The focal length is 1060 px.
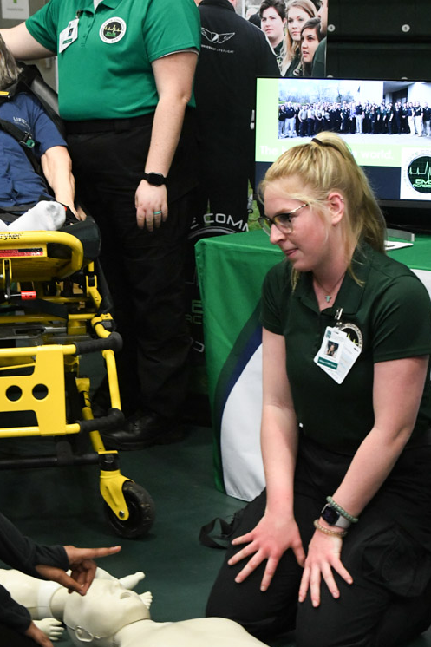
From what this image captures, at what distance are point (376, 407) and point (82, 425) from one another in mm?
937

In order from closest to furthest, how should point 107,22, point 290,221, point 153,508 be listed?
point 290,221
point 153,508
point 107,22

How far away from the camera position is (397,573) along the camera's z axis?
87.1 inches

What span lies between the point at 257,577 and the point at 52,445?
66.8 inches

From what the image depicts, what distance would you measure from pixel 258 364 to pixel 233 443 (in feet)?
0.89

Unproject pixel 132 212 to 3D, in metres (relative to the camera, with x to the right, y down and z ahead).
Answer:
(-0.28, -0.37, 3.59)

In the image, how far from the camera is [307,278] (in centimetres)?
236

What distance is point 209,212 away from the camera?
403cm

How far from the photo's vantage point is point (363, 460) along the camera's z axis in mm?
2192

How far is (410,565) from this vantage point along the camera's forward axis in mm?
2241

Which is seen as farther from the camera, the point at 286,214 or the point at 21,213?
the point at 21,213

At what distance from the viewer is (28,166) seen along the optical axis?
139 inches

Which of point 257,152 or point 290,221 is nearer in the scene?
point 290,221

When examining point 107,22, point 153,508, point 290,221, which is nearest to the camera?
point 290,221

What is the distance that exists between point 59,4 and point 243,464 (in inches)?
67.7

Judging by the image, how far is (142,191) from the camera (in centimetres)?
343

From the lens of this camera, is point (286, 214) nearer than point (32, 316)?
Yes

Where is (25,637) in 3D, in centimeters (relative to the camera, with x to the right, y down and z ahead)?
(-32, 54, 182)

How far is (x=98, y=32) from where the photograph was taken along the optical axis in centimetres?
345

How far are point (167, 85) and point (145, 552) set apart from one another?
58.6 inches

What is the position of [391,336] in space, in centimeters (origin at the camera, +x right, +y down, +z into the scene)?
(36, 3, 216)

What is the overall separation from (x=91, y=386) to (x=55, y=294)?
0.99 m

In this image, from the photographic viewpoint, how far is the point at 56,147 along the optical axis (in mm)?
3537
